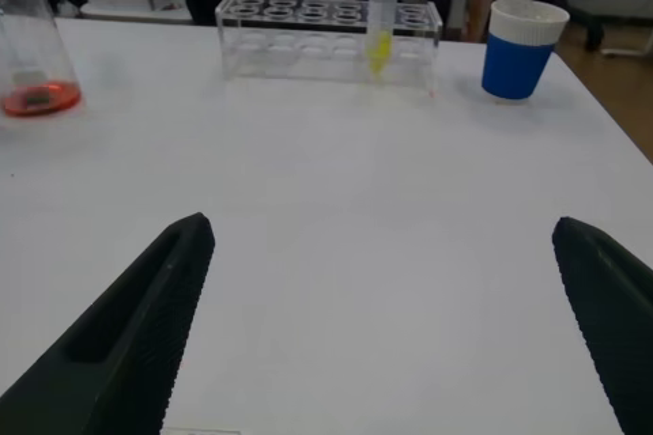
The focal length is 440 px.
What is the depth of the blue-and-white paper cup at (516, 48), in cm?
43.3
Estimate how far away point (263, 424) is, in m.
0.21
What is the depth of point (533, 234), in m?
0.33
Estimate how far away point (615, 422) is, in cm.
22.6
